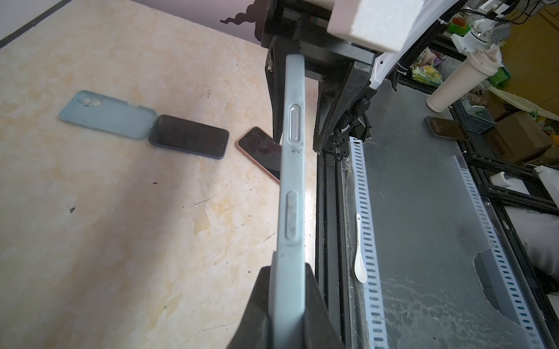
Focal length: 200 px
At its longest, the dark phone at (177, 133) measures roughly 14.8 centimeters.
